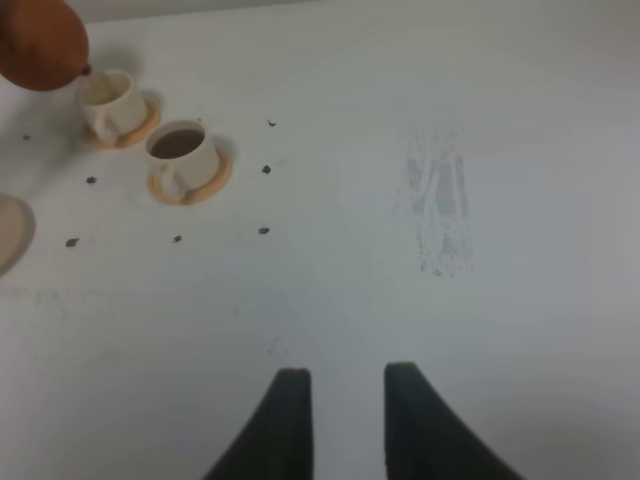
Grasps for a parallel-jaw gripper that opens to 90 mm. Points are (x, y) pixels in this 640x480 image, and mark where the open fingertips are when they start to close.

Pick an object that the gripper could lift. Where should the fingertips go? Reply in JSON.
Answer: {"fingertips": [[142, 180], [229, 151]]}

